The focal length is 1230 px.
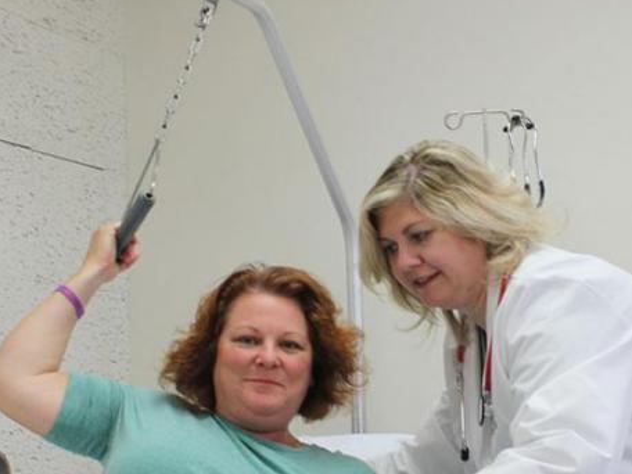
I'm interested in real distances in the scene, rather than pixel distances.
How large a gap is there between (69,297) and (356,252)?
1088 mm

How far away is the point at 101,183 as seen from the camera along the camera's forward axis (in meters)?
3.36

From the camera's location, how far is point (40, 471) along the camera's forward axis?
304cm

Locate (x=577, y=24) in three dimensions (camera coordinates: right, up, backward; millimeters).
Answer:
(619, 503, -2905)

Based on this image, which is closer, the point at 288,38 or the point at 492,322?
the point at 492,322

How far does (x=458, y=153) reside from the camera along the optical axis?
191 cm

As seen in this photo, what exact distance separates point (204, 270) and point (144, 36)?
2.30 feet

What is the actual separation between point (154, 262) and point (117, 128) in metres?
0.39

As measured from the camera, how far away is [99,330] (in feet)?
10.8

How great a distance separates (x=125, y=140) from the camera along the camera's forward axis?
137 inches

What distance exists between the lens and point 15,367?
1.83 meters

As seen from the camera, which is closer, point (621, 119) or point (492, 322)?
point (492, 322)

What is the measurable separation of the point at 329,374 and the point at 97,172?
1.49 metres

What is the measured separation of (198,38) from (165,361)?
55 cm

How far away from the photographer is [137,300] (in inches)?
134

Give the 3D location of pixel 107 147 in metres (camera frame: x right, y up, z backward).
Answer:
(-0.57, 0.24, -3.40)

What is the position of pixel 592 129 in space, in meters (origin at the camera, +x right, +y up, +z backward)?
(0.65, 0.25, -2.86)

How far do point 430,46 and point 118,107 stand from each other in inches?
36.4

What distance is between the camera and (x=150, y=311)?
337 centimetres

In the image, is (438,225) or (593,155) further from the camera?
(593,155)

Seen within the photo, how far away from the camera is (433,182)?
6.16ft
